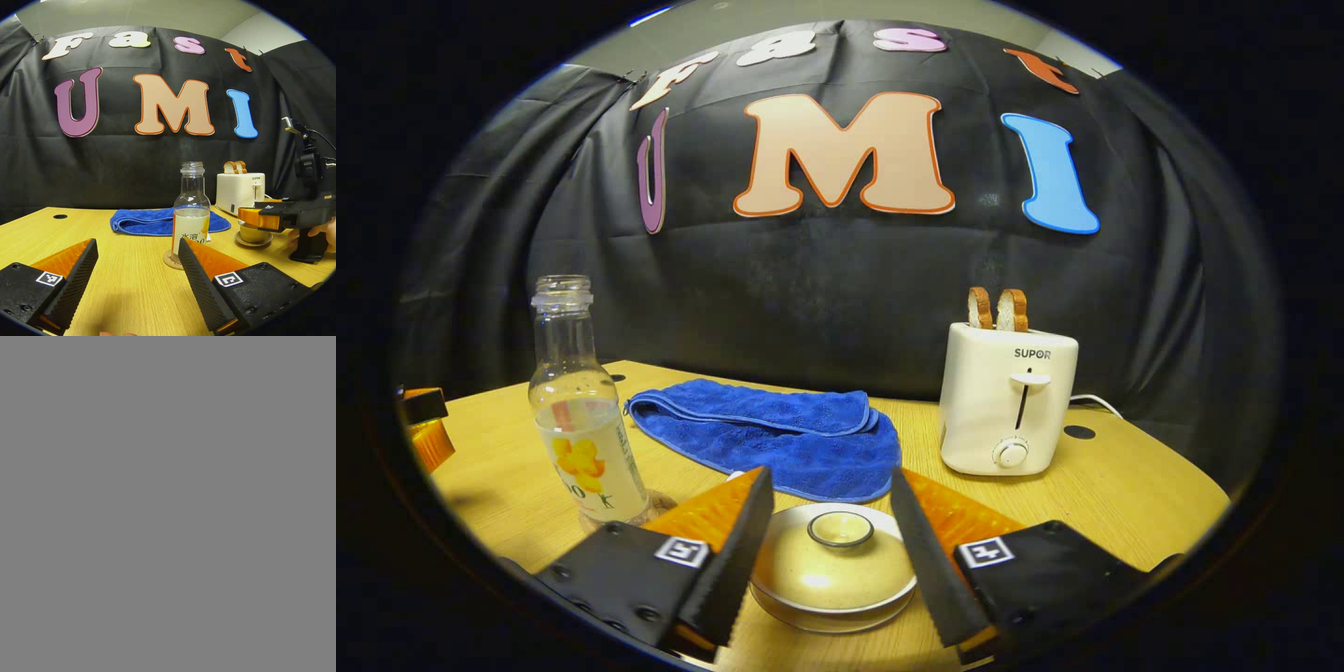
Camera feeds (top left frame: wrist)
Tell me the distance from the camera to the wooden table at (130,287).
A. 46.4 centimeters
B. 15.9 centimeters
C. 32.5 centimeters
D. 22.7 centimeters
B
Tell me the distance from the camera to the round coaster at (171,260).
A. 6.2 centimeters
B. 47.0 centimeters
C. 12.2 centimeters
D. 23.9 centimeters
D
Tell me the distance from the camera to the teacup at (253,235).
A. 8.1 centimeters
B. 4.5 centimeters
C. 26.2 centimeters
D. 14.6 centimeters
C
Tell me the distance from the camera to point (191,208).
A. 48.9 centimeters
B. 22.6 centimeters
B
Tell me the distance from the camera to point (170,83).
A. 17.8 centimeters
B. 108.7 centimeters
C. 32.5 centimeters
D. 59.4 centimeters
D
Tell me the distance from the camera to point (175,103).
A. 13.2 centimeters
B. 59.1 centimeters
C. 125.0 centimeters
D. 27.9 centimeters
B
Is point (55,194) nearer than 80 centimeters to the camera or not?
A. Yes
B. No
A
